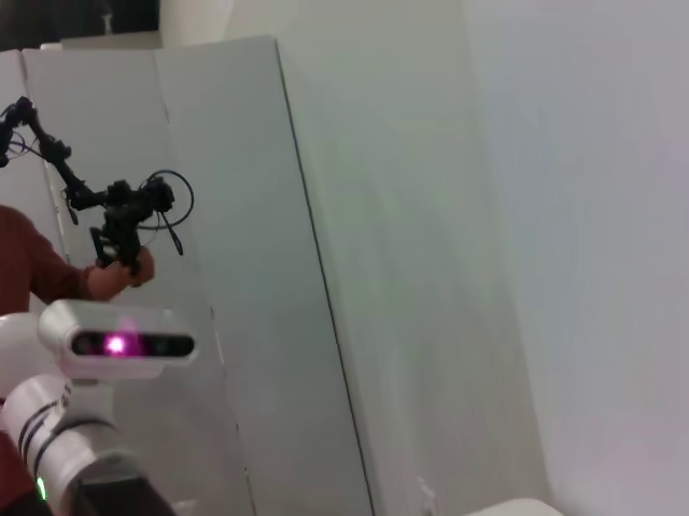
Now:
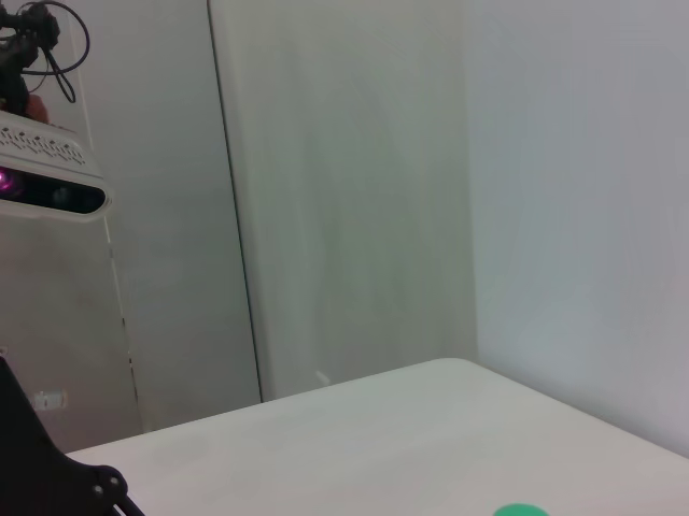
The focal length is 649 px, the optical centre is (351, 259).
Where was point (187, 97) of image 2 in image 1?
[282, 228]
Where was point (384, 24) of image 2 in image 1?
[443, 170]
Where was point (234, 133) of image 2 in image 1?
[324, 256]
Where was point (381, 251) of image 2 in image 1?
[462, 368]
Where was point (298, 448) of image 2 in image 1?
out of view
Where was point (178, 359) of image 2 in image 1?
[289, 468]
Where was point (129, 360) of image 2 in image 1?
[245, 472]
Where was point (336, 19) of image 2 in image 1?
[402, 164]
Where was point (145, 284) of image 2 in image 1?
[255, 399]
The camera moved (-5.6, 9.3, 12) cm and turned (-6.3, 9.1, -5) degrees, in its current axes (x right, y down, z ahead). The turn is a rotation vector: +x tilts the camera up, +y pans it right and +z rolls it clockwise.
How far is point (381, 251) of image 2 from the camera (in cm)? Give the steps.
Match in image 1: (462, 368)
Lens distortion: small
Without the rotation = (462, 368) rotated by (6.3, -9.1, 5) degrees = (351, 299)
Parallax in y = 299 - 251 = 48 px
Pixels from centre = 299 - 259 = 40 px
Depth = (focal length * move down - pixels from centre * move ahead) / parallax = (649 * 9.3 - 40 * 12) / 48 = (6035.7 - 480) / 48 = 5555.7 / 48 = 115.7 cm
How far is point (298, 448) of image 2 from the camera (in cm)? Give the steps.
Match in image 1: out of view, so can't triangulate
Estimated depth ~ 55.4 cm
